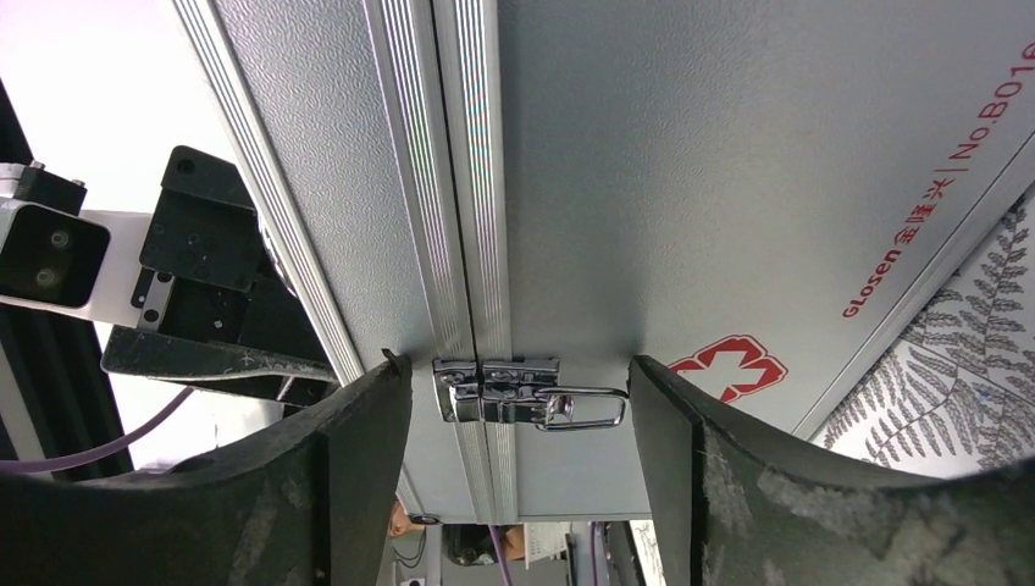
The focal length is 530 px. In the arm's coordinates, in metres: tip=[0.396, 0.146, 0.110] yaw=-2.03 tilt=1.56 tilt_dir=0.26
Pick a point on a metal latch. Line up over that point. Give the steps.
Metal latch: at (504, 391)
Going straight down, the gripper lands at: (519, 363)
Offset right in the picture ≈ -0.004 m
Offset up in the picture ≈ -0.008 m
Picture right, in the arm's axes = (cos(yaw), sin(yaw)) = (cos(-2.03), sin(-2.03)) = (-0.443, -0.896)
Picture up, in the arm's axes = (-sin(yaw), cos(yaw)) = (0.896, -0.443)
Move = offset right · picture right + offset up · picture up = -0.004 · (-0.443, -0.896) + (-0.008) · (0.896, -0.443) = (-0.005, 0.007) m
Goal = tip + move = (0.396, 0.146) + (-0.005, 0.007) = (0.391, 0.153) m
Distance to move = √((-0.005)² + 0.007²) = 0.009 m
Lined up to begin with (within 0.02 m)? 0.009 < 0.02, so yes
